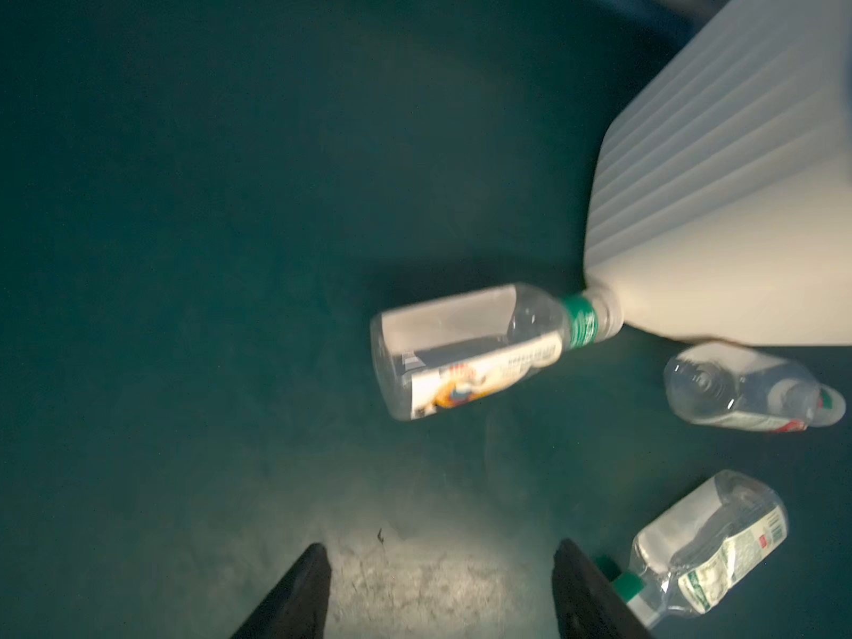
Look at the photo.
Interpolating halfway from the green-necked bottle at (489, 348) toward the red-and-green-labelled bottle at (748, 387), is the new point to the right or left of where you started?
=> right
In the image, which direction should the red-and-green-labelled bottle at (748, 387) be nudged to increase its distance from the green-necked bottle at (489, 348), right or left?
=> right
